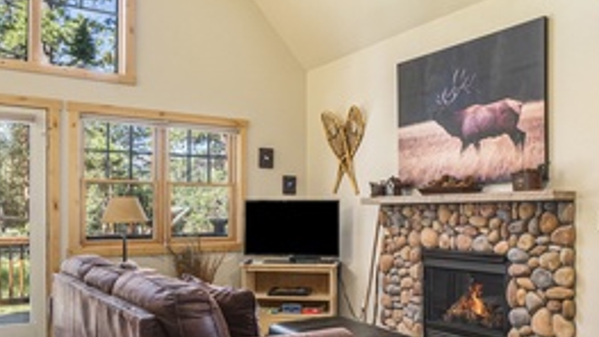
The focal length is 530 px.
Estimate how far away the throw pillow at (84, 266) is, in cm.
329.7
